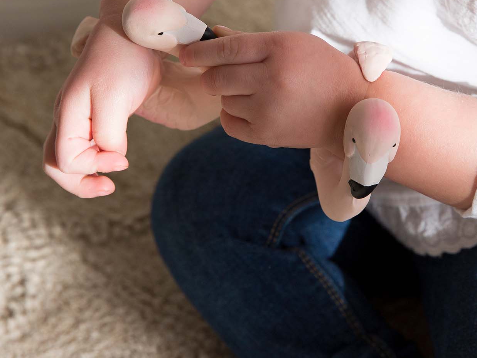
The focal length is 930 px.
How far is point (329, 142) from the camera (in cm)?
53.2
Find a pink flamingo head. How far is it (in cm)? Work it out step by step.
Position in the image: (370, 143)
Opposite edges: (361, 197), (377, 98)
Span in pixels = √((377 - 361)² + (197 - 98)²) = 100 px
Actual span ≈ 5.2 cm
Depth = focal length × actual span / span in pixels = 930 × 5.2 / 100 = 48.4 cm
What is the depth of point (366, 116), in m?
0.47
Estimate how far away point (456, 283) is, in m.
0.62
